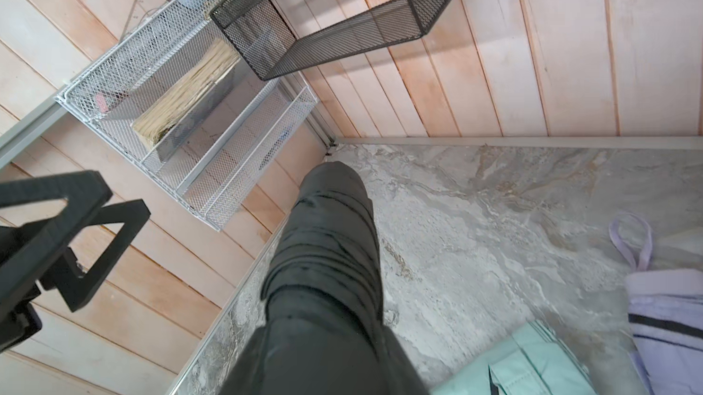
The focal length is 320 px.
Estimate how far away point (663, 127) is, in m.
0.395
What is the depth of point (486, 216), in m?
0.438
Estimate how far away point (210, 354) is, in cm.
57.9
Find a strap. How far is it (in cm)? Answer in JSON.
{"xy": [640, 266], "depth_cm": 30.4}
